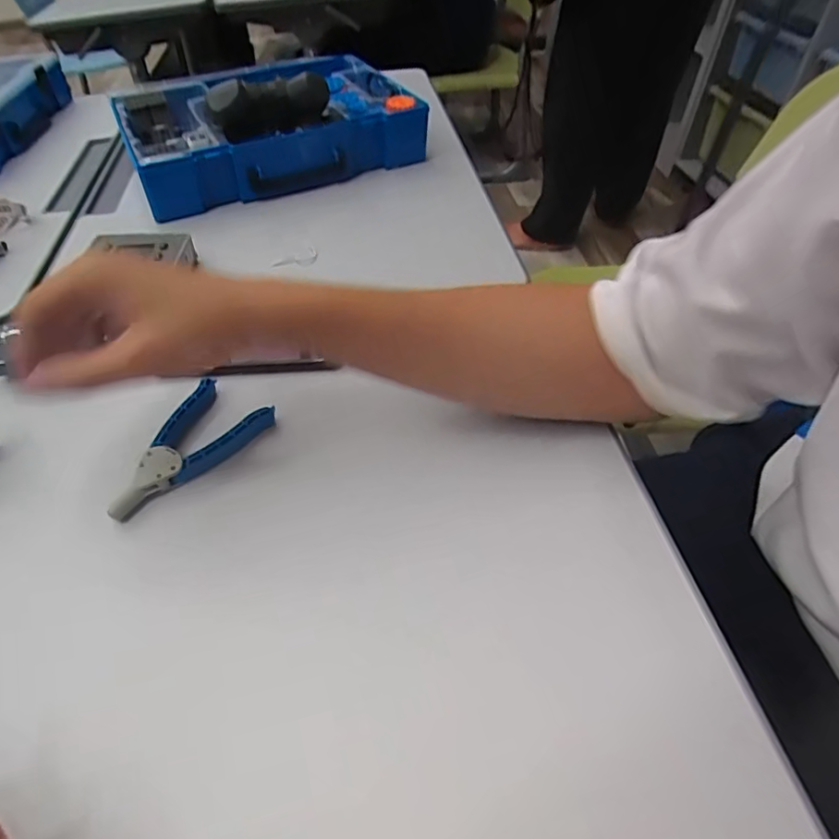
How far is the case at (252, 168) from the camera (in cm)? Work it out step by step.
Edges: (133, 166), (424, 100)
Real size across the view ≈ 39.5 cm
Apparent size = √((424 - 133)² + (166 - 100)²) = 298 px
Focal length ≈ 570 px
Distance from the camera = focal length × real size / apparent size = 570 × 39.5 / 298 = 75.6 cm
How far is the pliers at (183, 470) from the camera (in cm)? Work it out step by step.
Edges: (113, 520), (272, 406)
Real size across the view ≈ 14.3 cm
Apparent size = √((272 - 113)² + (520 - 406)²) = 196 px
Distance from the camera = focal length × real size / apparent size = 570 × 14.3 / 196 = 41.6 cm
